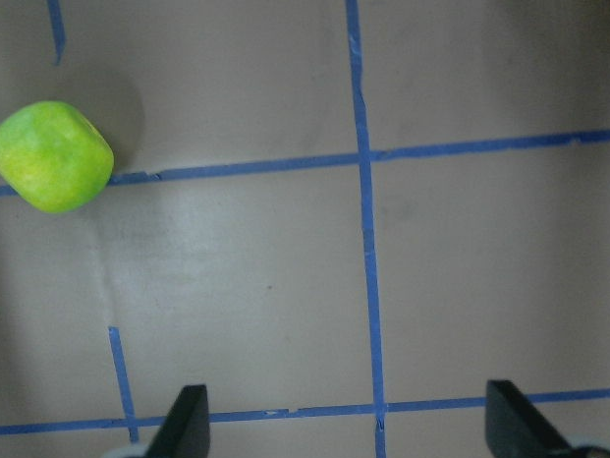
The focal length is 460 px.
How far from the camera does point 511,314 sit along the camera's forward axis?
0.415 m

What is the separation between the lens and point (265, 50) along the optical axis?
0.372 meters

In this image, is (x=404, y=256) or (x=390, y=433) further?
(x=390, y=433)

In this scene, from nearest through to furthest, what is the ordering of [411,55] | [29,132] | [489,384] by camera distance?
[489,384] → [29,132] → [411,55]

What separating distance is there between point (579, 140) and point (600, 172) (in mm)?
35

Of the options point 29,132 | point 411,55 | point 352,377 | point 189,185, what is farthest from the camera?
point 352,377

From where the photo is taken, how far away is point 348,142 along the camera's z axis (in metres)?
0.386

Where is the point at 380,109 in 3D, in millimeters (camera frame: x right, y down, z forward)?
(63, -99, 379)

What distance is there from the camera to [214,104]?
15.12 inches

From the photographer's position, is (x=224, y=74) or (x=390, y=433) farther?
(x=390, y=433)

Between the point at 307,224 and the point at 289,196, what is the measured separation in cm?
3.0

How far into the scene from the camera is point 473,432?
0.444 m

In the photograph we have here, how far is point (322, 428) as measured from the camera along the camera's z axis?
44.9cm

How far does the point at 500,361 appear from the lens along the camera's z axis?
1.397ft

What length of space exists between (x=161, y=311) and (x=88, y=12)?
263mm

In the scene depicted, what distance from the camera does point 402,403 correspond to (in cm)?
44.0

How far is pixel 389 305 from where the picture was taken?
1.370 ft

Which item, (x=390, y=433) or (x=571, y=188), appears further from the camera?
(x=390, y=433)

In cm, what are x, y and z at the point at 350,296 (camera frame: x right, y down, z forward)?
(4.1, 6.2, 41.7)

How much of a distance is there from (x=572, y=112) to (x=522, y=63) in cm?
5.9

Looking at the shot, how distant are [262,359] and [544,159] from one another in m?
0.308

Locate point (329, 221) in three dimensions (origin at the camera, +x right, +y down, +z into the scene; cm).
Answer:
(2.2, -0.7, 40.2)

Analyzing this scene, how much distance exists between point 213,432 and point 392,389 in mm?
182
